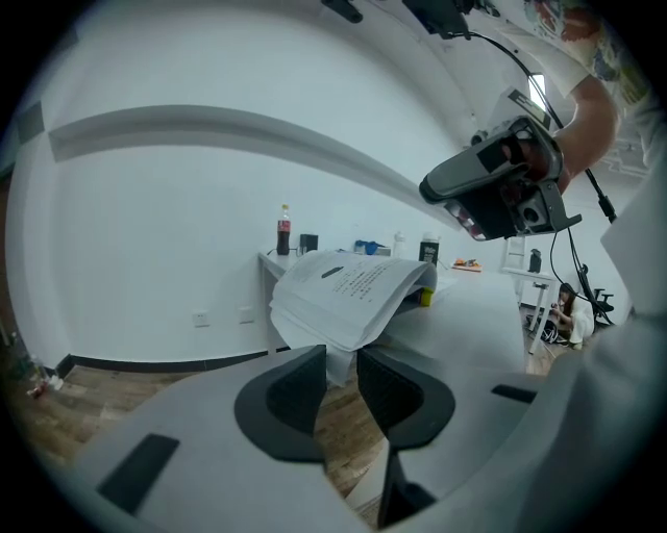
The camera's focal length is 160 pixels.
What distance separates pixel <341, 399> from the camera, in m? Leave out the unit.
0.76

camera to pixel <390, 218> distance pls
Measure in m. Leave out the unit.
1.42

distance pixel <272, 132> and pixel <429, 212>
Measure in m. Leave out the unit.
1.95

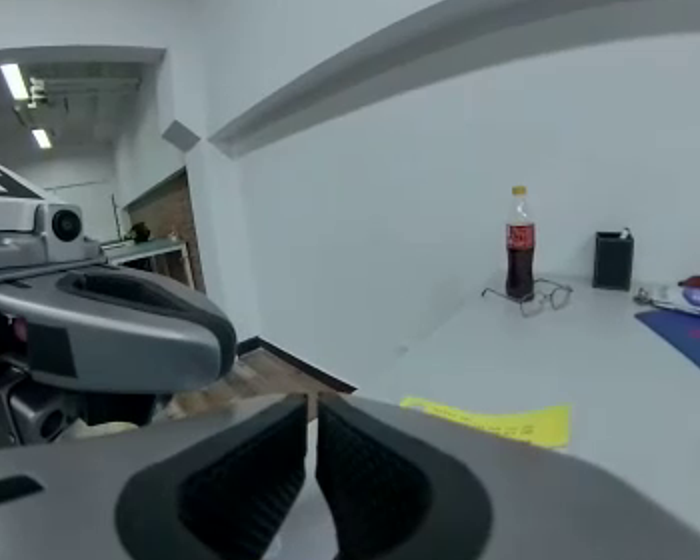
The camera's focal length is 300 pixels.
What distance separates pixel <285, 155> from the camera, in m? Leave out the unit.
1.41

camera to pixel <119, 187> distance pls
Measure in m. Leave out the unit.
4.68

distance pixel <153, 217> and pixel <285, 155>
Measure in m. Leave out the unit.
3.37

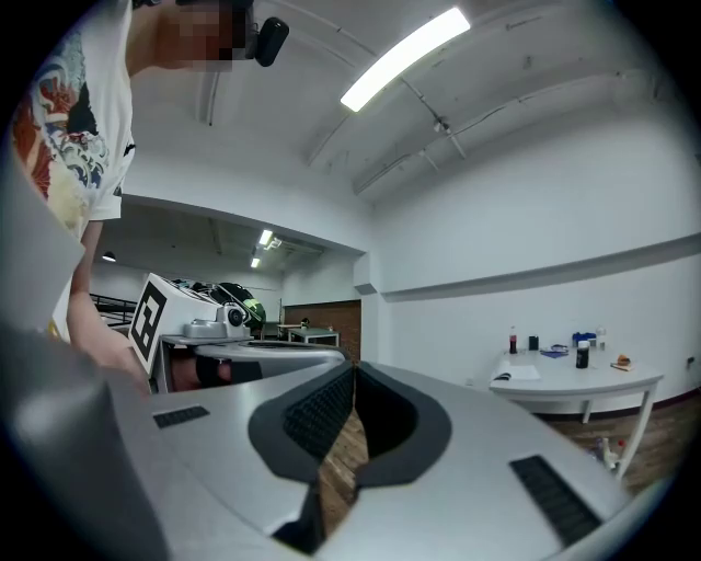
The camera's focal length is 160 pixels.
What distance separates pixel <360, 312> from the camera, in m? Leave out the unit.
3.11

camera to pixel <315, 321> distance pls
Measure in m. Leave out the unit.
4.41

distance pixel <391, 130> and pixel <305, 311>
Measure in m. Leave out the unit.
4.87

